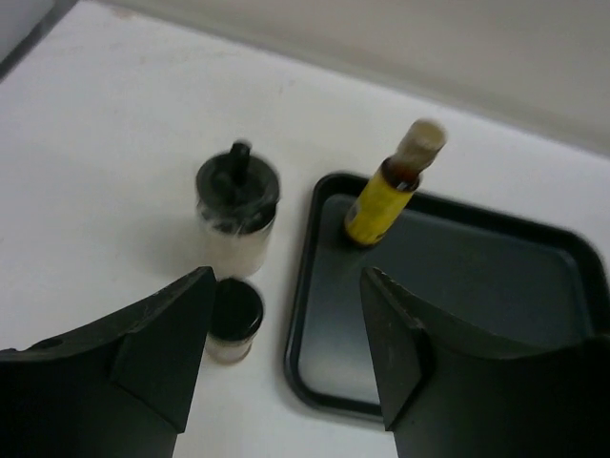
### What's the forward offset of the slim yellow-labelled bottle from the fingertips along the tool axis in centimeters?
approximately 14.0 centimeters

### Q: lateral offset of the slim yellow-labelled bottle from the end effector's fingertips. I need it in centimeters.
7.9 centimeters to the right

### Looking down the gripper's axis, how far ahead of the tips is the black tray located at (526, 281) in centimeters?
approximately 13.9 centimeters

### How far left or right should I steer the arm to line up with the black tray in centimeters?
26.0 centimeters to the right

